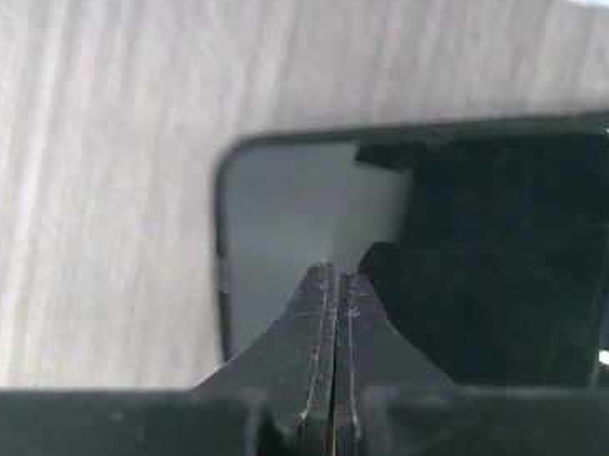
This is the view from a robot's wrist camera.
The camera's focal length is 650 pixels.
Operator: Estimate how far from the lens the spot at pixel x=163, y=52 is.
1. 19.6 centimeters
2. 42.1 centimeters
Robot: 1
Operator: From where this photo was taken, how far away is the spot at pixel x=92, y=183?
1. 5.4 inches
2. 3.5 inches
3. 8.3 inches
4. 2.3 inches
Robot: 3
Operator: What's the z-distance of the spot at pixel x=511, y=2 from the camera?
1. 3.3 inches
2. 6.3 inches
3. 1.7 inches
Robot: 2
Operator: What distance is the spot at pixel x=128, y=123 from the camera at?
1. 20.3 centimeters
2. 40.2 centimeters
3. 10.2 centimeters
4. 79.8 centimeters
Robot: 1
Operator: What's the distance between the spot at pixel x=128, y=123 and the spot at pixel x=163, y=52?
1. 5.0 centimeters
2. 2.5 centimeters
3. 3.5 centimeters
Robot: 2
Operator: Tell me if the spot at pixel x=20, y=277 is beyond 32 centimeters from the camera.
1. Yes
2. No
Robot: 2
